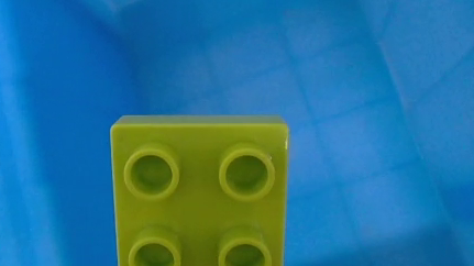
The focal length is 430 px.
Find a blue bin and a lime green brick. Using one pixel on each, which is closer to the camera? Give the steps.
Blue bin: at (31, 14), depth ~ 15.4 cm
Lime green brick: at (200, 181), depth ~ 7.8 cm
Compare the depths: 7.8 < 15.4
Answer: lime green brick
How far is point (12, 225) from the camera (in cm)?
13.0
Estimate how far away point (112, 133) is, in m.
0.077
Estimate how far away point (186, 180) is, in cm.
7.8
